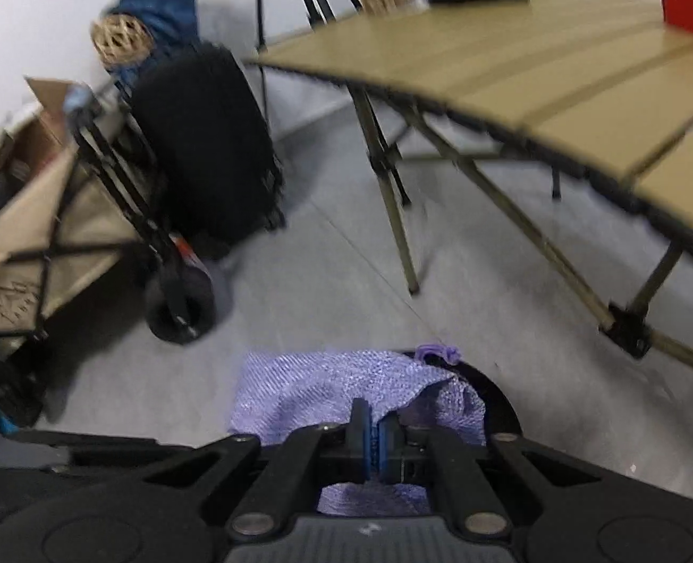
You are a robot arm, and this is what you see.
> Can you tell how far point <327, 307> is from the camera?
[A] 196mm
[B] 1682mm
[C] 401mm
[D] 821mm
D
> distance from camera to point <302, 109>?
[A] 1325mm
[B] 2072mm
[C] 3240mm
A
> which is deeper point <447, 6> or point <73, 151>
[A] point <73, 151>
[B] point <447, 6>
A
